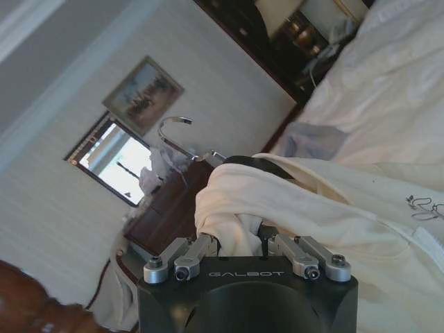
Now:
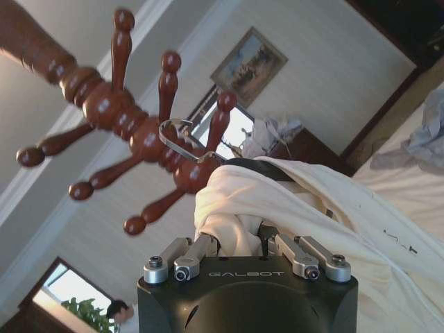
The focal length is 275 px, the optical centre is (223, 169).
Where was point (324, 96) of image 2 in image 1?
[220, 126]
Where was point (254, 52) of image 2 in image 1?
[150, 80]
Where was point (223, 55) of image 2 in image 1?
[117, 81]
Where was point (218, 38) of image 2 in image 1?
[111, 64]
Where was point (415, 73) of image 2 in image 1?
[297, 108]
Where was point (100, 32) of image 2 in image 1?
out of view
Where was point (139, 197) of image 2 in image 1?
[13, 238]
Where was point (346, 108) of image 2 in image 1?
[241, 138]
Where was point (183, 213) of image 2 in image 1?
[71, 252]
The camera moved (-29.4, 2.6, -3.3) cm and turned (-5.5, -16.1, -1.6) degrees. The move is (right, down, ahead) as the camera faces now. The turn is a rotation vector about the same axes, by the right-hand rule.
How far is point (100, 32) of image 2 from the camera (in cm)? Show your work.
Same point in image 1: out of view, so can't triangulate
Depth by eye ≈ 206.7 cm
